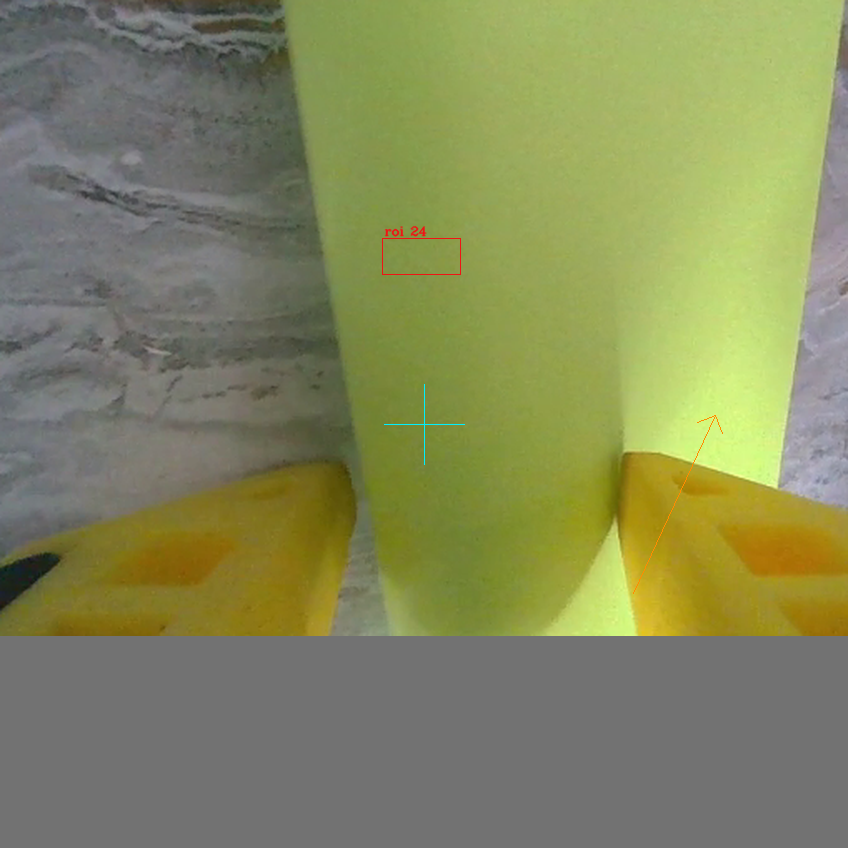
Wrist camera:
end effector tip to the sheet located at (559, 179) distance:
4.7 cm
